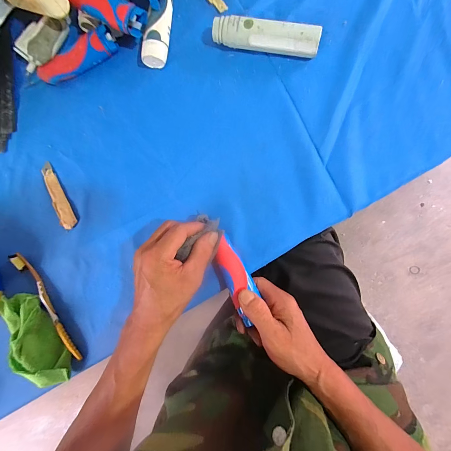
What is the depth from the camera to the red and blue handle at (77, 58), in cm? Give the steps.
Edge pixels: (40, 79), (111, 35)
Real size parallel to the image plane ≈ 12.6 cm
Size in the image = √((111 − 40)² + (79 − 35)²) = 84 px
Focal length ≈ 260 px
Distance from the camera = focal length × real size ÷ size in the image = 260 × 12.6 ÷ 84 = 39.0 cm
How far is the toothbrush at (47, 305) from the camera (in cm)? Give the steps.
Edge pixels: (13, 254), (82, 359)
Real size parallel to the image plane ≈ 18.6 cm
Size in the image = √((82 − 13)² + (359 − 254)²) = 126 px
Distance from the camera = focal length × real size ÷ size in the image = 260 × 18.6 ÷ 126 = 38.4 cm
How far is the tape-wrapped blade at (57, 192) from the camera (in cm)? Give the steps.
Edge pixels: (44, 164), (73, 228)
Real size parallel to the image plane ≈ 10.7 cm
Size in the image = √((73 − 44)² + (228 − 164)²) = 70 px
Distance from the camera = focal length × real size ÷ size in the image = 260 × 10.7 ÷ 70 = 39.7 cm
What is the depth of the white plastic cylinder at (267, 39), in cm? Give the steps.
Edge pixels: (211, 28), (319, 42)
Real size parallel to the image plane ≈ 14.6 cm
Size in the image = √((319 − 211)² + (42 − 28)²) = 109 px
Distance from the camera = focal length × real size ÷ size in the image = 260 × 14.6 ÷ 109 = 34.8 cm
